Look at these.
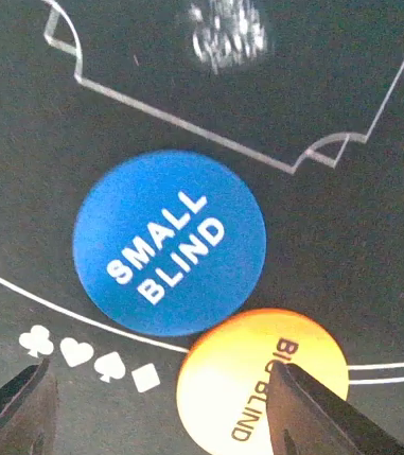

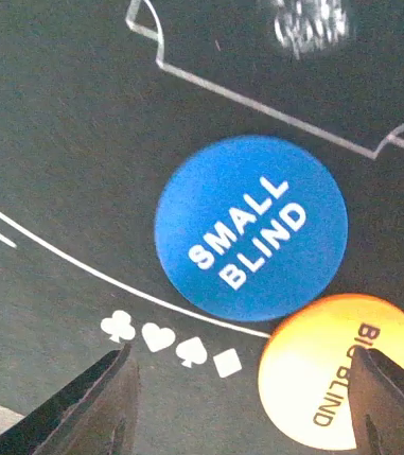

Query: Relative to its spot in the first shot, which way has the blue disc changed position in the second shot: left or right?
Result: right
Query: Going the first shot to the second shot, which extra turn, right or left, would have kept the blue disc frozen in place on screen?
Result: right
